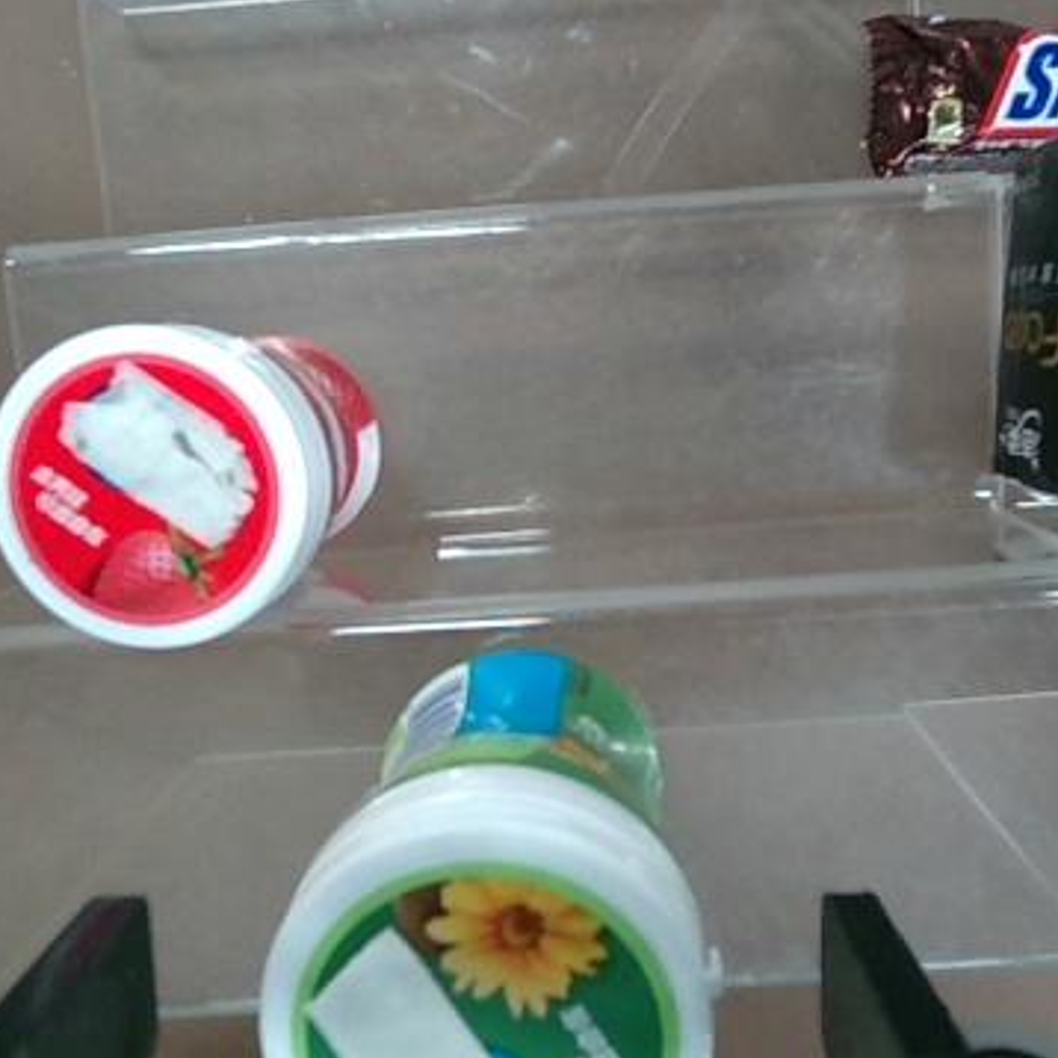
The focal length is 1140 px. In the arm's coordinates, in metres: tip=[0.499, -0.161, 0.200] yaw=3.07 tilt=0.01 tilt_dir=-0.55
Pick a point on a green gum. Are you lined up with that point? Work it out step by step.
Green gum: pixel (492, 1006)
Where the gripper would land: (492, 906)
Error right in the picture ~ 0.002 m
Error up in the picture ~ -0.001 m
Picture right, in the arm's axes = (cos(yaw), sin(yaw)) = (cos(3.07), sin(3.07)) = (-0.997, 0.072)
Picture up, in the arm's axes = (-sin(yaw), cos(yaw)) = (-0.072, -0.997)
Move = error right * picture right + error up * picture up = 0.002 * (-0.997, 0.072) + (-0.001) * (-0.072, -0.997) = (-0.002, 0.001) m
Goal = tip + move = (0.499, -0.161) + (-0.002, 0.001) = (0.497, -0.160) m
Distance to move = sqrt((-0.002)**2 + 0.001**2) = 0.002 m
Lined up (within 0.02 m)? 0.002 < 0.02, so yes
